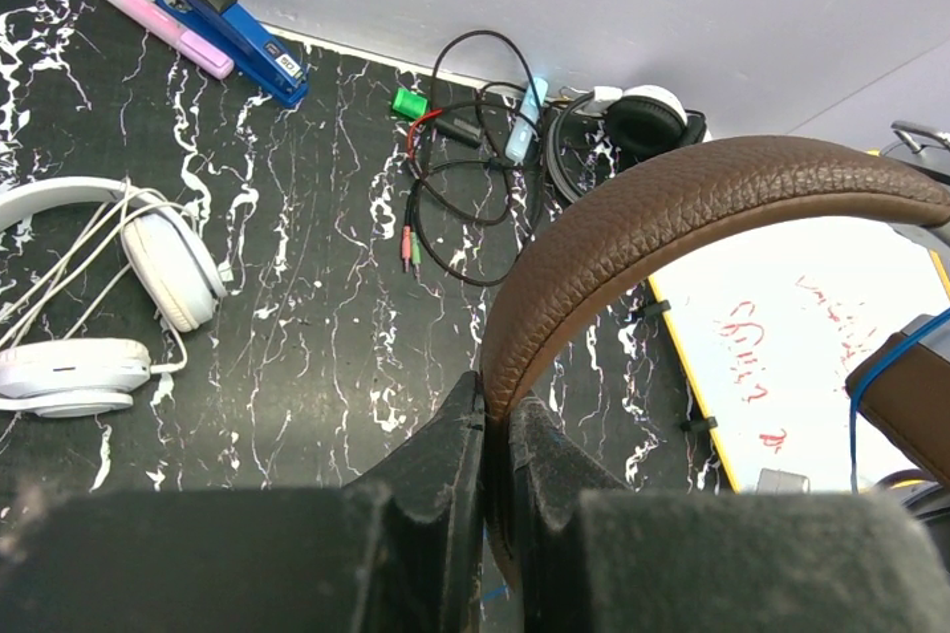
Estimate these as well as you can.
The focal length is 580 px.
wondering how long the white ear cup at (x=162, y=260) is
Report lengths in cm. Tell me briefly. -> Maybe 9 centimeters.
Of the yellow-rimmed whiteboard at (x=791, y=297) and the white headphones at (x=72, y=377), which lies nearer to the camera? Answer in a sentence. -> The white headphones are the nearer one.
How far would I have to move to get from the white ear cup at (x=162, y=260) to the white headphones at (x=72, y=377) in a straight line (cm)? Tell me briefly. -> Roughly 10 centimeters.
